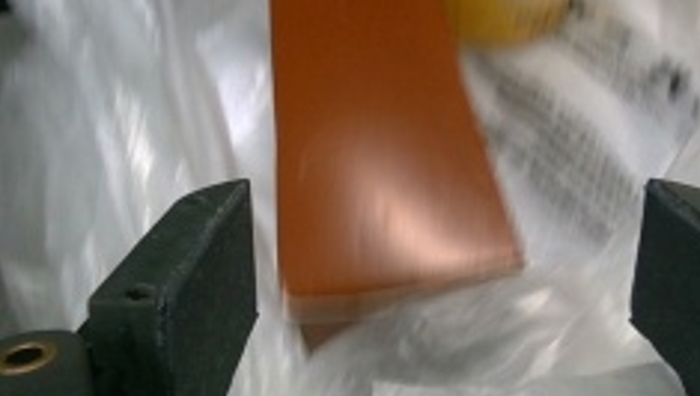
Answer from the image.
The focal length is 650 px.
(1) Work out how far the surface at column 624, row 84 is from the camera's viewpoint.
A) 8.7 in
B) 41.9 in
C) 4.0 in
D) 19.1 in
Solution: A) 8.7 in
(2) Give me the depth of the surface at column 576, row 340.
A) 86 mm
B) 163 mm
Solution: B) 163 mm
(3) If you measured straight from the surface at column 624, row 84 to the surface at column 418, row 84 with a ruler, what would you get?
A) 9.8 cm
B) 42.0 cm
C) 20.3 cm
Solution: A) 9.8 cm
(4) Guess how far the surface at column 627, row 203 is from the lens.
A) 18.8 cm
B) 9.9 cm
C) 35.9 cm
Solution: A) 18.8 cm
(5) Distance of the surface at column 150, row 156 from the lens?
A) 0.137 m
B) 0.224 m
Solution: B) 0.224 m
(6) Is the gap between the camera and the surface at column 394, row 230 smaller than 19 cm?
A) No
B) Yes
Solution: B) Yes
